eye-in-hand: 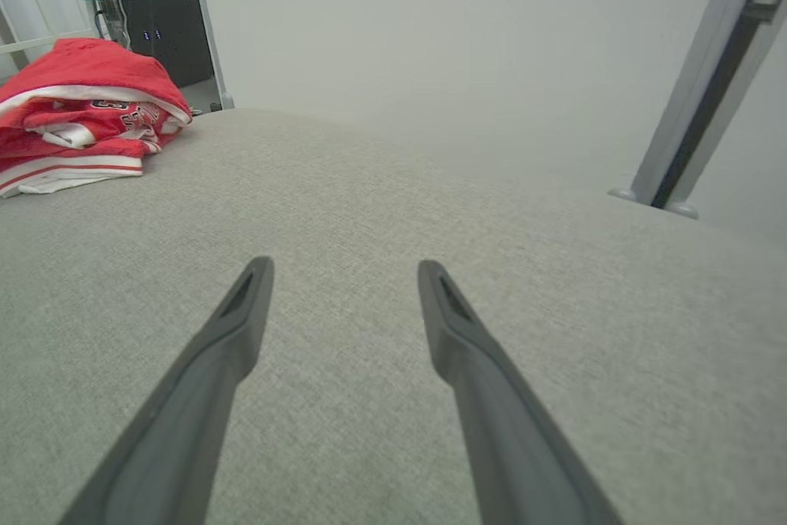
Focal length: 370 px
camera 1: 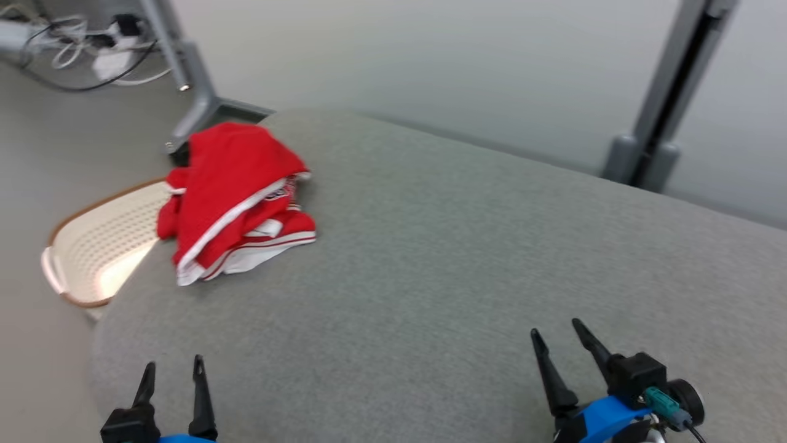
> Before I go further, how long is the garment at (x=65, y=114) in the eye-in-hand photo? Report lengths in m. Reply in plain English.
Around 0.198m, longest side.
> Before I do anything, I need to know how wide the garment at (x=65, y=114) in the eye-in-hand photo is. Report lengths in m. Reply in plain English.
0.135m or so.
